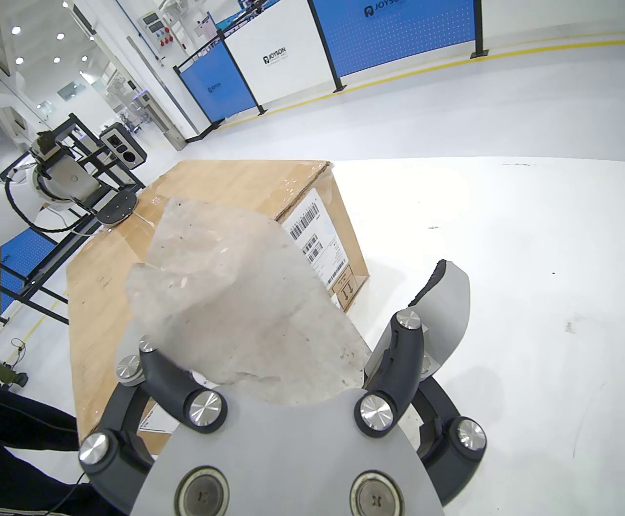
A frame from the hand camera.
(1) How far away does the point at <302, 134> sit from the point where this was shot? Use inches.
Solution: 96.3 in
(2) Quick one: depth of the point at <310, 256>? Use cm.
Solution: 19.2 cm
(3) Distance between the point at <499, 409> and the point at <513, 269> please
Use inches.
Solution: 5.2 in
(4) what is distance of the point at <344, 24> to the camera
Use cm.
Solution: 227.9 cm
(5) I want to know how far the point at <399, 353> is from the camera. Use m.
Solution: 0.068 m
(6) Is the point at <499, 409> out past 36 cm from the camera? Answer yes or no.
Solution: no
